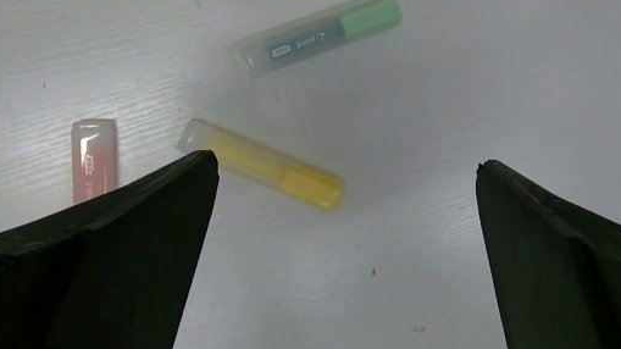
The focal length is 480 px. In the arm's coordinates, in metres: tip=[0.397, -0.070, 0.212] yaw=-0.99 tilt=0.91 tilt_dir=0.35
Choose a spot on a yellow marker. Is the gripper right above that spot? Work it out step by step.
Yellow marker: at (308, 183)
Spot straight below the gripper: (280, 133)
Offset right in the picture ≈ 0.018 m
Offset up in the picture ≈ -0.035 m
Picture right, in the arm's axes = (cos(yaw), sin(yaw)) = (cos(-0.99), sin(-0.99)) = (0.549, -0.836)
Picture up, in the arm's axes = (-sin(yaw), cos(yaw)) = (0.836, 0.549)
Move = offset right × picture right + offset up × picture up = 0.018 × (0.549, -0.836) + (-0.035) × (0.836, 0.549) = (-0.019, -0.034) m
Target = tip + move = (0.397, -0.070) + (-0.019, -0.034) = (0.378, -0.104) m
Distance to move = √((-0.019)² + (-0.034)²) = 0.039 m
Lined up (within 0.02 m)? 0.039 ≥ 0.02, so no
